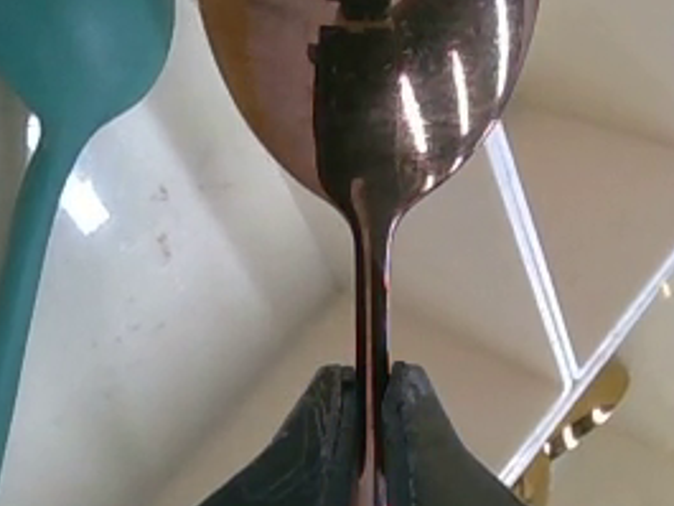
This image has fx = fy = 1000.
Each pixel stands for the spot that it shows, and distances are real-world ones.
The straight-line distance between point (x=405, y=115) and point (x=489, y=296) is 102 millimeters.
The straight-line distance between point (x=471, y=143) and point (x=433, y=448) is 36 millimeters.
The straight-line distance between point (x=21, y=153) and point (x=375, y=222) is 92 millimeters.
The scene depth at point (x=278, y=209) is 234 millimeters.
